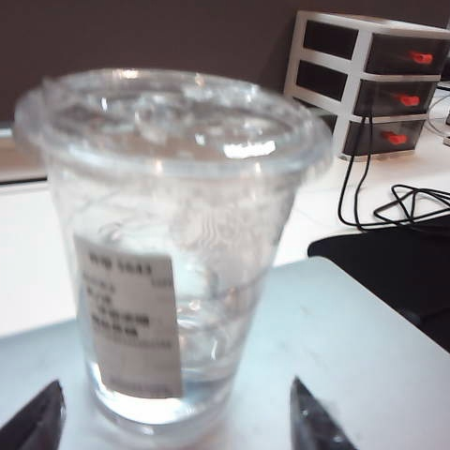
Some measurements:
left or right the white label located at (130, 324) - left
